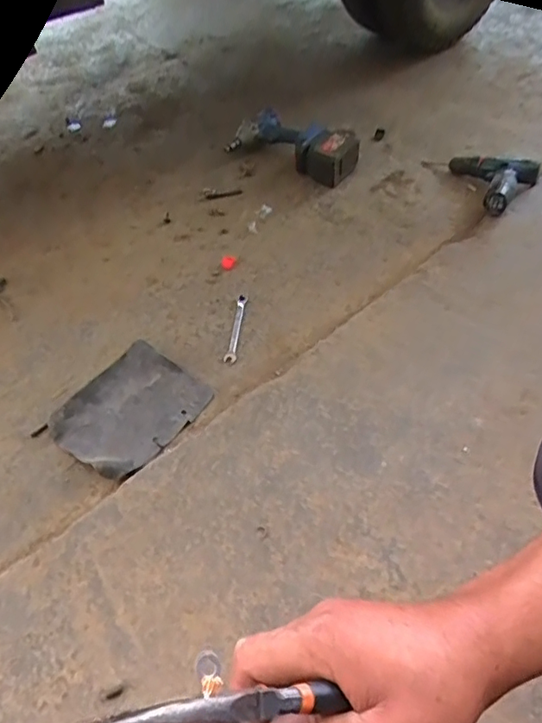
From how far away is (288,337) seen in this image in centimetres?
90.6

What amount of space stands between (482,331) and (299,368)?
0.306 metres

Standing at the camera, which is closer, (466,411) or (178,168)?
(466,411)

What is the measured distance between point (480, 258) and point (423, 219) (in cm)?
15.8

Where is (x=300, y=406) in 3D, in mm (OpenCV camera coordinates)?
(44, 68, 782)

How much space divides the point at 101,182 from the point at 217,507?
0.846 meters

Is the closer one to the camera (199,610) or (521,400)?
(199,610)

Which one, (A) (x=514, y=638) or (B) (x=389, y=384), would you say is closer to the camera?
(A) (x=514, y=638)

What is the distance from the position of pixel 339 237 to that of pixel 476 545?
65.2 centimetres

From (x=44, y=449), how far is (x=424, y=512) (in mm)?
560

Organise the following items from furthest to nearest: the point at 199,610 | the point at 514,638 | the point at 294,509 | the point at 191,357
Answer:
the point at 191,357 > the point at 294,509 > the point at 199,610 > the point at 514,638

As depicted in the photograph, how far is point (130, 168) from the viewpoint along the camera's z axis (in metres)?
1.233

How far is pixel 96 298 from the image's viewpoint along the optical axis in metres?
0.978

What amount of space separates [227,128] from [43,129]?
1.631ft

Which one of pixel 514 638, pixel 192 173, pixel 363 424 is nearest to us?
pixel 514 638

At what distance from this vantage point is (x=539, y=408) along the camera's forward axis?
76.1 centimetres

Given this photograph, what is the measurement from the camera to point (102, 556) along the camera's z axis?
2.195ft

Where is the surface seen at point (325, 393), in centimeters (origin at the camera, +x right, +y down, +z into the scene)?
(8.4, 5.0, 80.2)

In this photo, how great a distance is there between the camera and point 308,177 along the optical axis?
113.6cm

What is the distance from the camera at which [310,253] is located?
3.368 ft

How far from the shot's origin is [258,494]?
701 millimetres

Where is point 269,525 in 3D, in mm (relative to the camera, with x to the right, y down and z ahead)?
(-2, 212, 674)

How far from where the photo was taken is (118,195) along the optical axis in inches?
46.23
